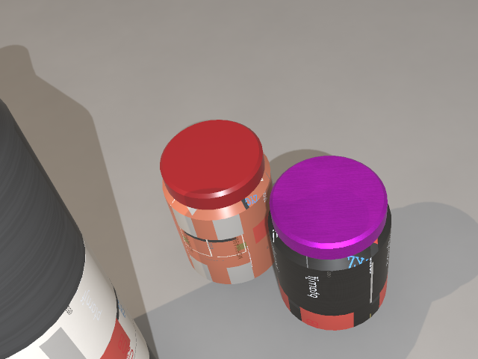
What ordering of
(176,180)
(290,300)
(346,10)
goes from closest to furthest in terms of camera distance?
(176,180) → (290,300) → (346,10)

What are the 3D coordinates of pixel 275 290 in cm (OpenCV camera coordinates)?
(2.5, 7.7, 43.1)

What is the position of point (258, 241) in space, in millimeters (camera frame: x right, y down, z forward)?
(12, 41, 406)

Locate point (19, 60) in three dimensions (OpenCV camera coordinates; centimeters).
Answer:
(-22.8, -12.3, 64.5)

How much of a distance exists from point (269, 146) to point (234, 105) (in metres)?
0.061

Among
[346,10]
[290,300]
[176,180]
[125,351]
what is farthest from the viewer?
[346,10]

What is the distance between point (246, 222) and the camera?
0.384 meters

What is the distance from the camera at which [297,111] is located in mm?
540

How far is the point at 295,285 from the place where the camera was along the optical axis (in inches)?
14.68

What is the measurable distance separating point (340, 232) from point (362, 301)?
65 mm

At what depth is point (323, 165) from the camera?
1.204 feet

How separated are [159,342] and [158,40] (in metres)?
0.332

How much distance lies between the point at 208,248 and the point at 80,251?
0.136 meters

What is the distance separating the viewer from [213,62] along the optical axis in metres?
0.598

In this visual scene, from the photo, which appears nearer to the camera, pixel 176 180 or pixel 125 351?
pixel 125 351

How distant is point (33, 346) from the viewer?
0.848ft

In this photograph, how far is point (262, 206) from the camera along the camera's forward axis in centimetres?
38.8

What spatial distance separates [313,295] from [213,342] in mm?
85

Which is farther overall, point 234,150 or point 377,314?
point 377,314

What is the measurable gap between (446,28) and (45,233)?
0.462 metres

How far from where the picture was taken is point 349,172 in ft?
1.184

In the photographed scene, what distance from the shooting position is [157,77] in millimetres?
596

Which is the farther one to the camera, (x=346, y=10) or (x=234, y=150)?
(x=346, y=10)
